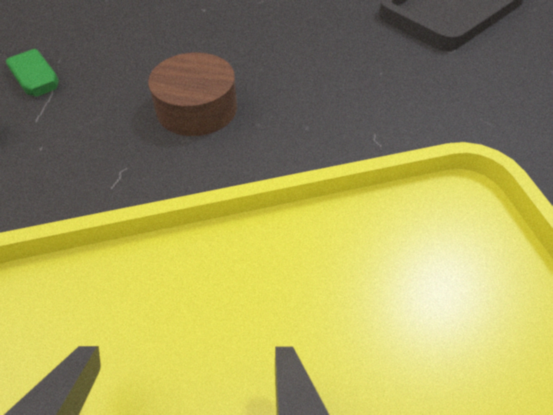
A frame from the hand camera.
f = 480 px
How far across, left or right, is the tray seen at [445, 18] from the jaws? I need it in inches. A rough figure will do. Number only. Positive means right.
6
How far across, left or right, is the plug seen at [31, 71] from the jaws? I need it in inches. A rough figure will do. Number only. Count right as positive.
-4
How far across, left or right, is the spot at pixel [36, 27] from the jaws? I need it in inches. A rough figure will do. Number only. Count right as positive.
-5
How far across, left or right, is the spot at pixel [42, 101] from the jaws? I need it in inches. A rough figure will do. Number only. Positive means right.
-4
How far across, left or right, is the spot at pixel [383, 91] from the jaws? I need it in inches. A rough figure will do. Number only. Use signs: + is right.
4
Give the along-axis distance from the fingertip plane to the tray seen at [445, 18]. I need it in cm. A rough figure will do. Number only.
21
